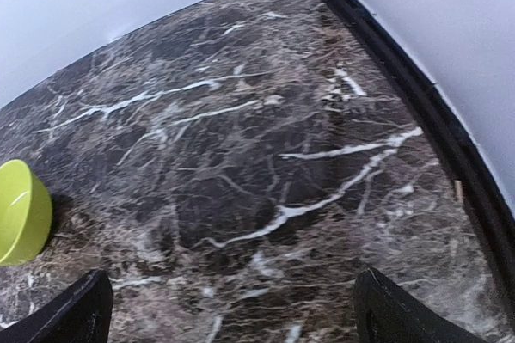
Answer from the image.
(1) How far must I translate sideways so my jaws align with the green bowl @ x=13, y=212?
[a] right by 25.0 cm [b] left by 25.0 cm
Solution: [b] left by 25.0 cm
(2) Given the gripper's current pointing direction, how far ahead of the fingertips is the green bowl?
[a] 7.1 cm [b] 3.6 cm [c] 14.1 cm
Solution: [c] 14.1 cm
